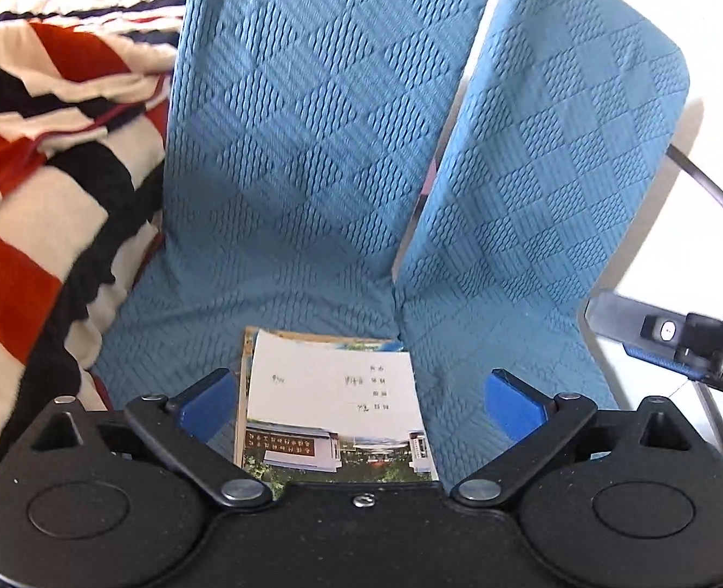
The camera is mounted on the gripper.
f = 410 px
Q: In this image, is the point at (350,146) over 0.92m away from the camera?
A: No
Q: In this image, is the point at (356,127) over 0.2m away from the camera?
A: Yes
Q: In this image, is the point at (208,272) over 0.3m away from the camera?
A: Yes
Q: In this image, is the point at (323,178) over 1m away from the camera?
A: No
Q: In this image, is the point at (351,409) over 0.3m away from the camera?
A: Yes
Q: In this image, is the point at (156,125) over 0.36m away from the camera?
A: Yes
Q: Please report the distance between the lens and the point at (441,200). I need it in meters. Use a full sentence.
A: From the viewpoint of this photo, the point at (441,200) is 0.515m away.
